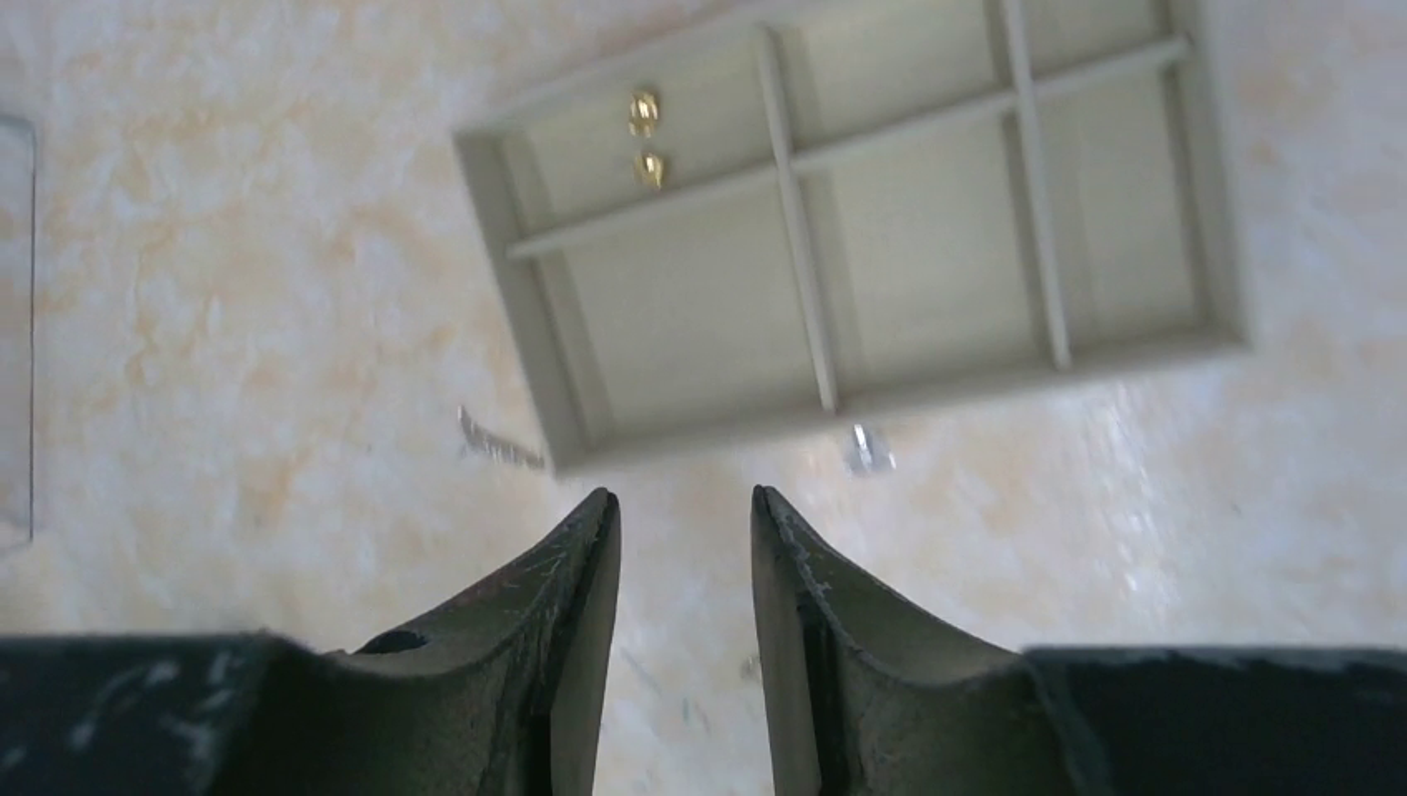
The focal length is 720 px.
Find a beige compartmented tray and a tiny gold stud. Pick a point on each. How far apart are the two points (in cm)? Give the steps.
Beige compartmented tray: at (934, 228), depth ~ 23.3 cm
Tiny gold stud: at (642, 98), depth ~ 24.6 cm
Offset across the image ~ 10.7 cm
Depth offset = 24.6 - 23.3 = 1.3 cm
Distance = sqrt(offset across the image**2 + depth offset**2) = sqrt(10.7**2 + 1.3**2) = 10.8 cm
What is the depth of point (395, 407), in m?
0.316
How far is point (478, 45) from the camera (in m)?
0.265
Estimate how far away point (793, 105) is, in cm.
23.6
